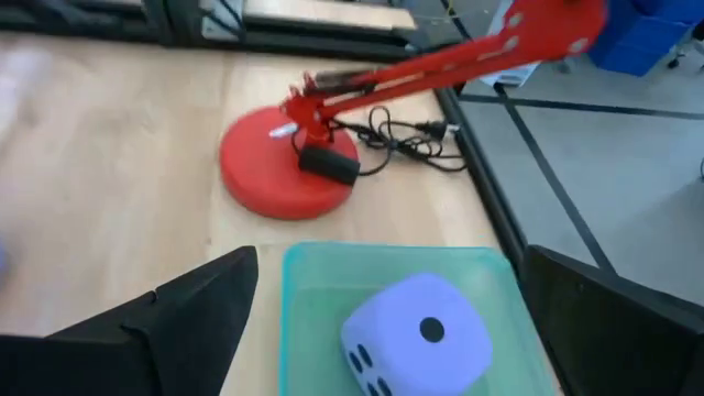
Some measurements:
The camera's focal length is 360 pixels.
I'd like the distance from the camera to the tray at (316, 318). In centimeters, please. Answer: 29.9 cm
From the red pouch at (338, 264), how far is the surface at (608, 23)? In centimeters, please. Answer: Not found
